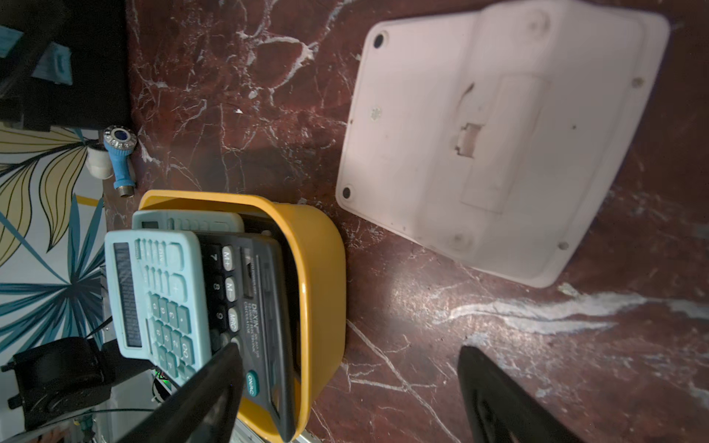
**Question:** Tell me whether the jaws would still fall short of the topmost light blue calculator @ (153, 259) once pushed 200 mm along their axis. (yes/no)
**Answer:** No.

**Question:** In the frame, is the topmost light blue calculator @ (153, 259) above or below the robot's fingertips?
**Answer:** Above.

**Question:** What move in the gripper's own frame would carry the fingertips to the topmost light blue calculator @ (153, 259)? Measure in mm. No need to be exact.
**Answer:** left: 162 / down: 32 / forward: 105

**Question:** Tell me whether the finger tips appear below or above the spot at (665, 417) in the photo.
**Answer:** Above.

